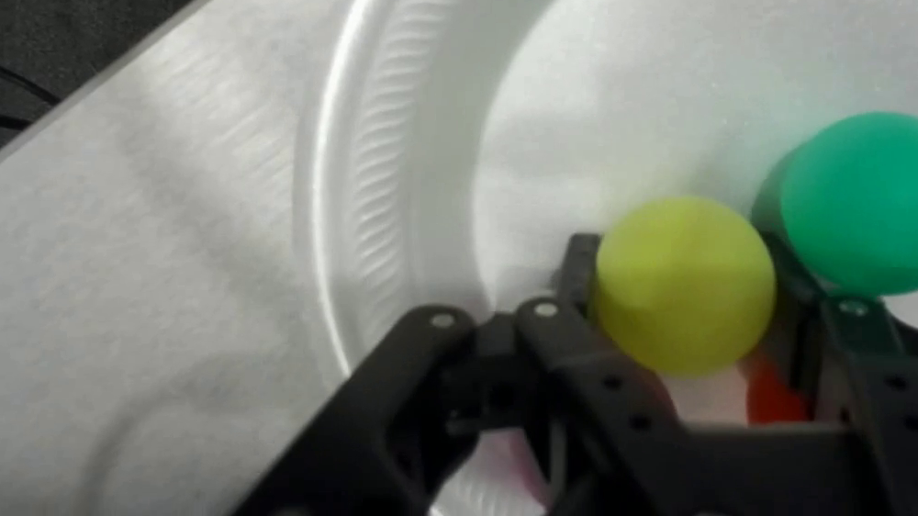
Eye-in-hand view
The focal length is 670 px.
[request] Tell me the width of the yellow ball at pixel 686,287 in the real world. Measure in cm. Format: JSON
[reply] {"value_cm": 4}
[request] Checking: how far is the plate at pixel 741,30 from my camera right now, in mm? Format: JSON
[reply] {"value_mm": 160}
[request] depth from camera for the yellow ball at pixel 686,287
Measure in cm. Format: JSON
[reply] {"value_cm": 14}
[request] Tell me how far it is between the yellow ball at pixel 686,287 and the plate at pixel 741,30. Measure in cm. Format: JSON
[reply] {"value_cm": 6}
